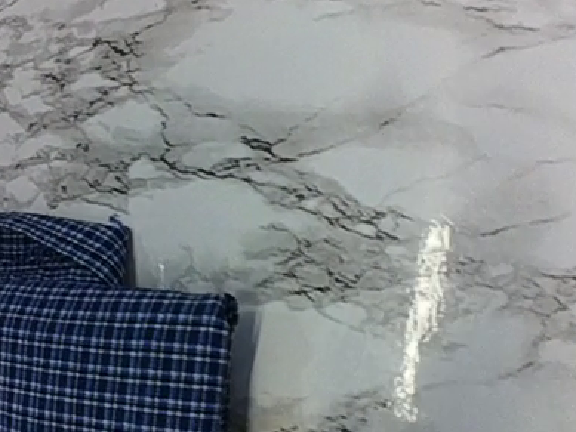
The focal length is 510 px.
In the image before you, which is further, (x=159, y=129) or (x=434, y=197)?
(x=159, y=129)

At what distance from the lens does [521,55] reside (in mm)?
172

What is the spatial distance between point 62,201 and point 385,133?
0.475 ft

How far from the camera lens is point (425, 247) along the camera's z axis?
16.5 cm

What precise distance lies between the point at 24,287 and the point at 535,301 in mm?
176

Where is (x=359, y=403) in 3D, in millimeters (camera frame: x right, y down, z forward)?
(24, 60, 157)

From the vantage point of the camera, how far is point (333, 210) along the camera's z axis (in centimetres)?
17.8

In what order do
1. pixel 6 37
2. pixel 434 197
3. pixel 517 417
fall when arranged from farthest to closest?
pixel 6 37 > pixel 434 197 > pixel 517 417

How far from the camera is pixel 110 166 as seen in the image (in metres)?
0.21

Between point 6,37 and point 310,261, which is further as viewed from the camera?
point 6,37

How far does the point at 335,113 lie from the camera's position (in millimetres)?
188

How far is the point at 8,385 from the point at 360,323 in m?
0.13

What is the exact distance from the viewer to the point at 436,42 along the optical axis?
184mm

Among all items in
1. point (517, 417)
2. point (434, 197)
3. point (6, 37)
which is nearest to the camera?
point (517, 417)

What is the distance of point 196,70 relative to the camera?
0.703 feet

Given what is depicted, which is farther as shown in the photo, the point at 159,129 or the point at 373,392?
the point at 159,129

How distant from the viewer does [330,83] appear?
0.19 m

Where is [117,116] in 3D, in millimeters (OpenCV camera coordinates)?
(-77, -46, 221)

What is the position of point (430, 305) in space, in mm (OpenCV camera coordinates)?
(46, 28, 160)

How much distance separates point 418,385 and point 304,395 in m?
0.04

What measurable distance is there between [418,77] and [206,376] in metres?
0.13

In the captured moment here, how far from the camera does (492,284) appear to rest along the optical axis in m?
0.15

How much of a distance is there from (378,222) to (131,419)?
0.10m
